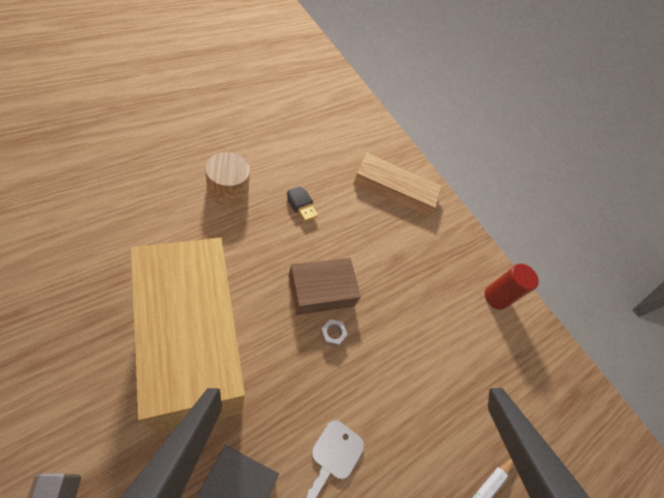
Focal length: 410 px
- farther object (the plug seen at (x=302, y=203) | the key seen at (x=335, y=453)): the plug
- depth at the nut seen at (x=336, y=326): 29.3 centimetres
- nearest pick (the block seen at (x=238, y=477), the cylinder seen at (x=512, y=286)): the block
- Euclidean the nut seen at (x=336, y=326)–the block seen at (x=238, y=477): 11.0 centimetres
- point (x=90, y=158) distance to camera: 32.5 centimetres
- deeper of point (x=426, y=22) and point (x=211, y=128): point (x=426, y=22)
- point (x=480, y=430) or point (x=608, y=297) in front: point (x=480, y=430)
- camera-to-point (x=62, y=479) distance: 21.1 centimetres
